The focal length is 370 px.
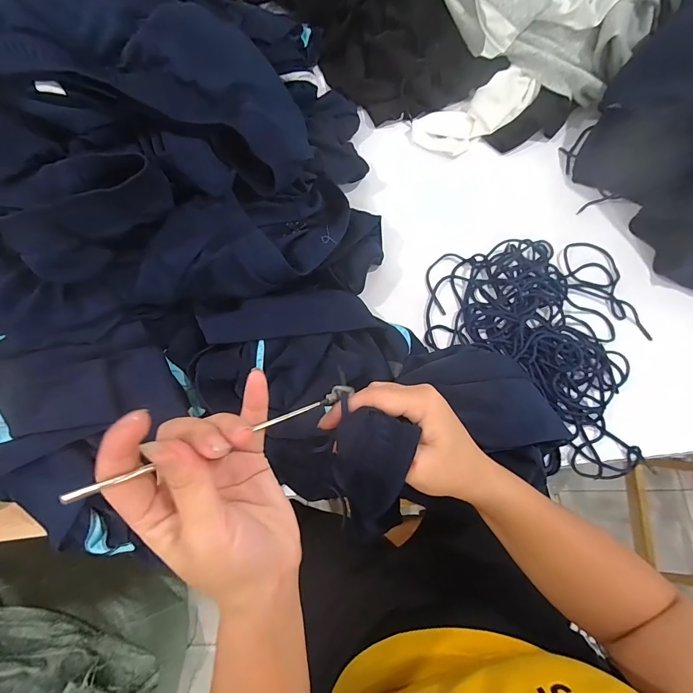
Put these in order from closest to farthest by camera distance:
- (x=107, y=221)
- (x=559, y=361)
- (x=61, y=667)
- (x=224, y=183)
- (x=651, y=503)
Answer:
(x=107, y=221) → (x=224, y=183) → (x=559, y=361) → (x=61, y=667) → (x=651, y=503)

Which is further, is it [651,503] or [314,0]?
[651,503]

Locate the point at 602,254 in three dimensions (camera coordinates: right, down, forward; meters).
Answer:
(0.414, -0.149, 0.595)

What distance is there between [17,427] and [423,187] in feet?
2.212

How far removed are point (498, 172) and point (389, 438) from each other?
616 millimetres

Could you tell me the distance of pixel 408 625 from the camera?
1.276 feet

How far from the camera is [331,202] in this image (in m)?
0.548

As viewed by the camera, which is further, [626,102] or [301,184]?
[626,102]

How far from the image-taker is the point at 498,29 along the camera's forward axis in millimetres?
596

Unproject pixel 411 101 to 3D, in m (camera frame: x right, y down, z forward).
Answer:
(0.122, -0.458, 0.689)

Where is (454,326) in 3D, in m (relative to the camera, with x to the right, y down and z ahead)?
(0.163, -0.030, 0.555)

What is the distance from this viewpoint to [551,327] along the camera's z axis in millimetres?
546

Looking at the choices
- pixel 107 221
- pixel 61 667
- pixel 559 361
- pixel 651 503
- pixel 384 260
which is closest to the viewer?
pixel 107 221

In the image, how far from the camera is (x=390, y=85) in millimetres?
690

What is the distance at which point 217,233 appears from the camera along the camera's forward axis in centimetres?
44.6

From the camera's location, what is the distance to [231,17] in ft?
2.042

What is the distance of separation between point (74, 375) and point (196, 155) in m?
0.303

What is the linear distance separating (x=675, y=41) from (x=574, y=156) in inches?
6.93

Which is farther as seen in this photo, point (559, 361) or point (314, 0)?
point (314, 0)

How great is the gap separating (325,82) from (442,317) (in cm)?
54.9

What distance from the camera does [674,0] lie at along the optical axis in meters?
0.645

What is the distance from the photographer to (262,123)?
0.450m

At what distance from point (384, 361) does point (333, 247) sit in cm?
17.4
